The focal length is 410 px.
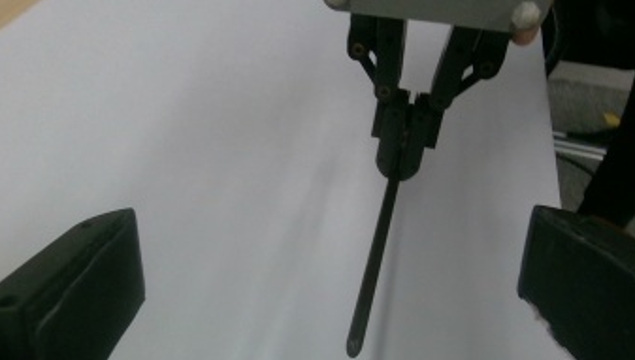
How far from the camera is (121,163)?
280 millimetres

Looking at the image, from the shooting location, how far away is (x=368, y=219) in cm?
26.9

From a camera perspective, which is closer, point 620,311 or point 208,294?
point 620,311

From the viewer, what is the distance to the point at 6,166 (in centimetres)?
26.8

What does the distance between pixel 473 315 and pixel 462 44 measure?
5.88 inches

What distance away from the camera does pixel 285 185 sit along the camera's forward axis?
281mm

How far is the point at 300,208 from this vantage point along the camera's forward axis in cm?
27.0

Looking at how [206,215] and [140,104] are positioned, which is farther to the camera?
[140,104]

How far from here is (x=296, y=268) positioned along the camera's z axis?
24.1cm

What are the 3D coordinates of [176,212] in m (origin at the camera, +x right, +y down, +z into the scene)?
(-0.092, 0.021, 0.259)

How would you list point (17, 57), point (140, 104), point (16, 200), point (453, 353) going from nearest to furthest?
point (453, 353), point (16, 200), point (140, 104), point (17, 57)

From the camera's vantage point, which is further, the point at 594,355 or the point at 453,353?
the point at 453,353

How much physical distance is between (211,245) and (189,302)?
3.8 centimetres

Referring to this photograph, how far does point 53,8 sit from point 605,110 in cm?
161.7

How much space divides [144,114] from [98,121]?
3.4cm

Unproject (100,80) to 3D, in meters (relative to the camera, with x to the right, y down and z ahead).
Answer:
(-0.182, -0.084, 0.334)

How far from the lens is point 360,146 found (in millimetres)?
312

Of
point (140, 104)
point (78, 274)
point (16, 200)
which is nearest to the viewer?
point (78, 274)

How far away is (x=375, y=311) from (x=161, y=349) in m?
0.117

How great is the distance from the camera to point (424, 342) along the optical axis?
8.67 inches

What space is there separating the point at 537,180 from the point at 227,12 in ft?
1.052

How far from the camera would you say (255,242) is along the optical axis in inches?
9.85

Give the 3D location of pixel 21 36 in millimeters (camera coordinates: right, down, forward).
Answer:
(-273, -132, 363)
